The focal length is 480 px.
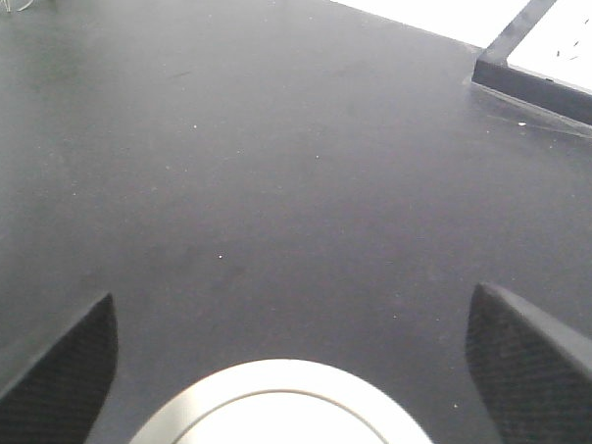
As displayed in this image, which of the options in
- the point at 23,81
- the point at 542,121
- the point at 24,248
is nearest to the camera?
the point at 24,248

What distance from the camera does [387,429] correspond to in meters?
0.115

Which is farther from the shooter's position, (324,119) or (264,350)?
(324,119)

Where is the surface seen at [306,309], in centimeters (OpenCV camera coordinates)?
(0.5, 4.5, 25.1)

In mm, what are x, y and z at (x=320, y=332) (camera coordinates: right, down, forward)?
(12, 54, 239)

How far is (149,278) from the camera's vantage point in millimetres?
269

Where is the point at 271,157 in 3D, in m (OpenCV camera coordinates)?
(-0.018, -0.049, 0.368)

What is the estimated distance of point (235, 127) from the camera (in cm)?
40.7

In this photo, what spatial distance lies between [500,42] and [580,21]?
66 mm

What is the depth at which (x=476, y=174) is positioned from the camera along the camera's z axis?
347 millimetres

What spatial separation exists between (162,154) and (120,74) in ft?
0.597

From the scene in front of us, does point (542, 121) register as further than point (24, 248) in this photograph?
Yes

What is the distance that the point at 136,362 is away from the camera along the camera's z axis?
22.8cm

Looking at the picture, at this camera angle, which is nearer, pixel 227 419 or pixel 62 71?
pixel 227 419

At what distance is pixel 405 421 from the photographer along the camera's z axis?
120mm

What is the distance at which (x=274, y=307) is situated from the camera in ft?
0.828

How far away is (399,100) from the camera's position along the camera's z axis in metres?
0.444

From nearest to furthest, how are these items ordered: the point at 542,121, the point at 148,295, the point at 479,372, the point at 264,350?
the point at 479,372 → the point at 264,350 → the point at 148,295 → the point at 542,121

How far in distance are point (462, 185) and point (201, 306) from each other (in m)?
0.196

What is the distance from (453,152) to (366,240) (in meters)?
0.129

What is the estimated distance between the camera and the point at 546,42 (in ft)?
1.412

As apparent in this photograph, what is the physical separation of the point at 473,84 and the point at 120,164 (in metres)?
0.334

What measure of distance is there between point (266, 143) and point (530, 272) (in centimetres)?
21.1
